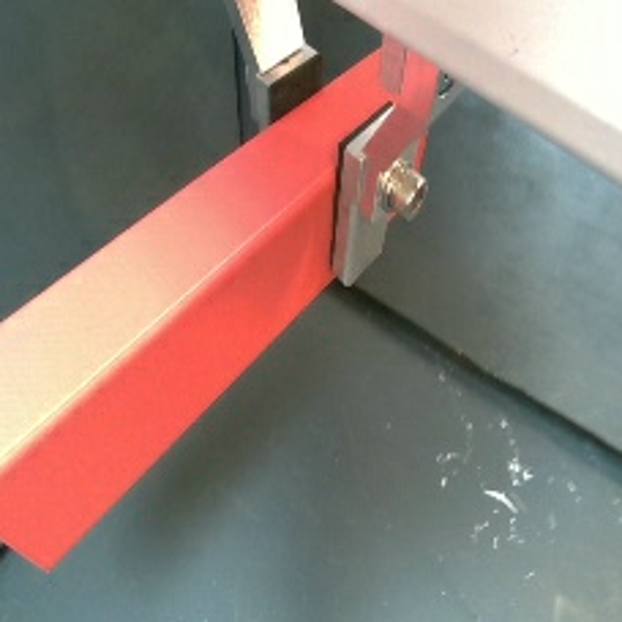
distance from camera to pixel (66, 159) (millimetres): 195
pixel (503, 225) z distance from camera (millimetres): 213
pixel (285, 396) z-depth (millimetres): 219
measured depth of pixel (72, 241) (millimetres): 196
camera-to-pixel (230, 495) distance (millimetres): 195
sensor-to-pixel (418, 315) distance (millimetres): 228
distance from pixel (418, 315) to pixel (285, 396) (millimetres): 77
